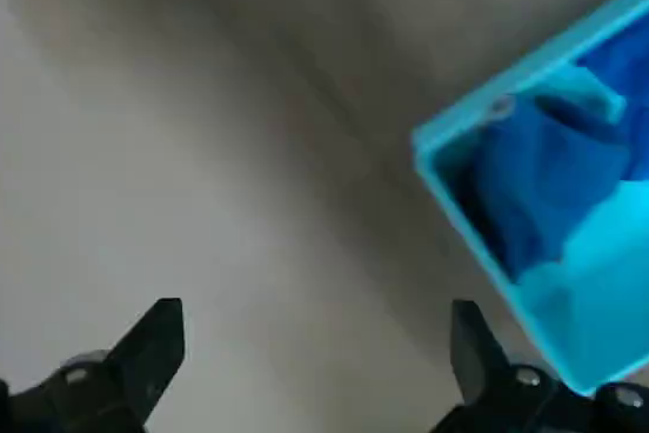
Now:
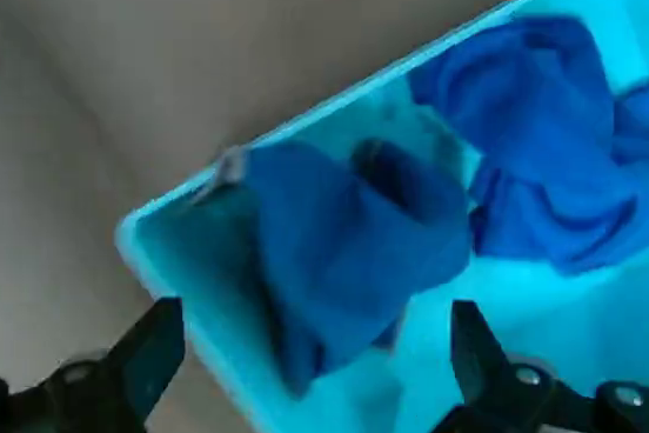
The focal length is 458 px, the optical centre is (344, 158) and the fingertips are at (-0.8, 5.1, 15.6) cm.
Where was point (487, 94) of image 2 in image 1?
[637, 54]
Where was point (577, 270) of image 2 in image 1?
out of view
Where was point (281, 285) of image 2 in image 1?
[518, 192]
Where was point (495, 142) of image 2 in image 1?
[645, 88]
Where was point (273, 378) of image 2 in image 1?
[495, 267]
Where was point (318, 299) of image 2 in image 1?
[538, 202]
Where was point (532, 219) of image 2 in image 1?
out of view
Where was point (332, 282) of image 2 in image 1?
[547, 189]
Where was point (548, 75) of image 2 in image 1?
out of view
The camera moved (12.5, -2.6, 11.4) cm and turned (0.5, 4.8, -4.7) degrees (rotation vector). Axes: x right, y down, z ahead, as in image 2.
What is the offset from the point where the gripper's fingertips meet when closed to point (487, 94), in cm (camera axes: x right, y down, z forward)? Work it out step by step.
Match in image 1: (637, 54)
Lens distortion: small
With the camera's turn undone = (637, 54) rotated by (-0.5, -4.8, 4.7) degrees = (592, 85)
Disparity in x = 592 − 487 = 105 px
Pixels from centre = 592 − 344 = 248 px
Depth = (focal length × move right − pixels from centre × move ahead) ÷ disparity = (458 × 12.5 − 248 × 11.4) ÷ 105 = (5725 − 2827.2) ÷ 105 = 2897.8 ÷ 105 = 27.6 cm
Right of the camera = (x − centre x) × depth ÷ focal length = (487 − 344) × 27.6 ÷ 458 = 8.6 cm
Down from the camera = (y − centre y) × depth ÷ focal length = (94 − 158) × 27.6 ÷ 458 = -3.9 cm
Offset = (right, down, depth) − fingertips = (8.6, -3.9, 27.6) − (-0.8, 5.1, 15.6) = (9.4, -9.0, 12.0) cm
Would the fingertips close on that exact spot? no
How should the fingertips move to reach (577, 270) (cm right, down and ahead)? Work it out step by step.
Match in image 1: out of view, so can't triangulate
Depth by eye ≈ 31.0 cm
Right of the camera ≈ 16.0 cm
Down from the camera ≈ 7.6 cm
Offset = (right, down, depth) − fingertips = (16.0, 7.6, 31.0) − (-0.8, 5.1, 15.6) = (16.8, 2.5, 15.4) cm
Would the fingertips close on that exact spot? no
